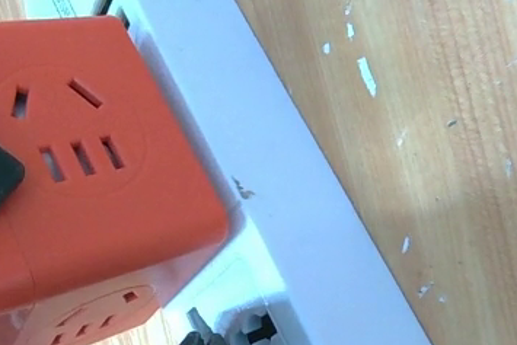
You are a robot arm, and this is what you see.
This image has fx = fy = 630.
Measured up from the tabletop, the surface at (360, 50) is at 0.0 in.
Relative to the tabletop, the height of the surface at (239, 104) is 0.7 in.
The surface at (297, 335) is 1.1 in above the tabletop.
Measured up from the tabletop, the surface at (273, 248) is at 1.0 in.
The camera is 4.5 in above the tabletop.
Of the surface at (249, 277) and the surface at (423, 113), the surface at (423, 113) is lower.
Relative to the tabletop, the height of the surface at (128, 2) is 1.1 in.
